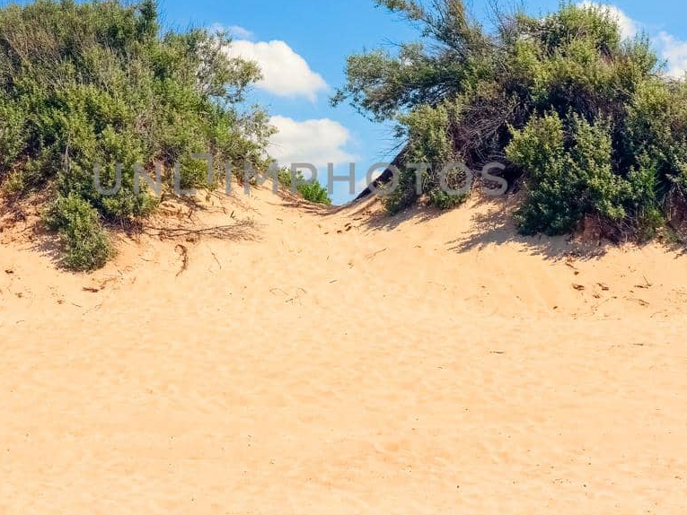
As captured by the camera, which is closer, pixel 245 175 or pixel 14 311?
pixel 14 311

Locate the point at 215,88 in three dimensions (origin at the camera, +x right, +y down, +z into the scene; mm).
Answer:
(-2607, -3434, 18900)

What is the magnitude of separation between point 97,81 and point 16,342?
6.58 meters

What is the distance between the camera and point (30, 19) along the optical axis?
17.4 meters

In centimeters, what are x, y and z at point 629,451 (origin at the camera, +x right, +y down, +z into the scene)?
(257, 174, 888)

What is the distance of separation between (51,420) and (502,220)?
7.67 m

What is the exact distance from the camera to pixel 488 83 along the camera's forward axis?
52.9ft

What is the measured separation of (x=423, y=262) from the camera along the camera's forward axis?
14.1 meters

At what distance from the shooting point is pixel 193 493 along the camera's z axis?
8336 millimetres

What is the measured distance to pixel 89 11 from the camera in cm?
1768

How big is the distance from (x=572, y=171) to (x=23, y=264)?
8.14m

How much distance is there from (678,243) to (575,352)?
3451mm

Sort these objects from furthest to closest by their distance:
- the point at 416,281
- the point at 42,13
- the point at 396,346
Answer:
the point at 42,13
the point at 416,281
the point at 396,346

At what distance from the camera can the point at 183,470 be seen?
8.75 meters

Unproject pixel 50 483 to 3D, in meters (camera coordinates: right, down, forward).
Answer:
(-2.62, 2.00, 8.54)

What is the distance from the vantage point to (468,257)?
1399cm

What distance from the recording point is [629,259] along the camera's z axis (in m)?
13.5

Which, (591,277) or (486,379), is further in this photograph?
(591,277)

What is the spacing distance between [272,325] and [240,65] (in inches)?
346

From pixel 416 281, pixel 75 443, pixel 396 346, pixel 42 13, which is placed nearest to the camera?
pixel 75 443

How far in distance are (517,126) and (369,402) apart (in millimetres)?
7261

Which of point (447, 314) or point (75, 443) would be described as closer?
point (75, 443)

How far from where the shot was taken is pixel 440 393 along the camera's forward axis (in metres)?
10.2
